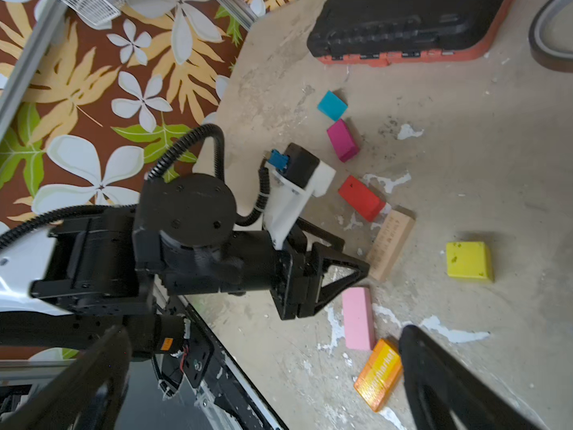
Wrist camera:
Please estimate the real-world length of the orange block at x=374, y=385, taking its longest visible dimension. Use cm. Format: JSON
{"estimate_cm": 5.7}
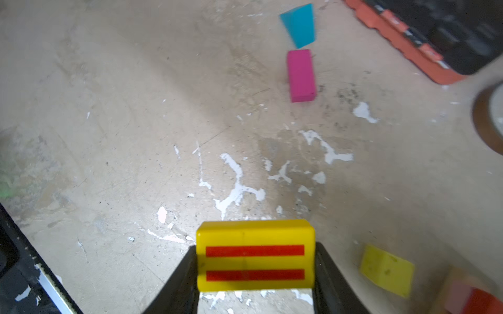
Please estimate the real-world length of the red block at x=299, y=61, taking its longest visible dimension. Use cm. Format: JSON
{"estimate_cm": 6.2}
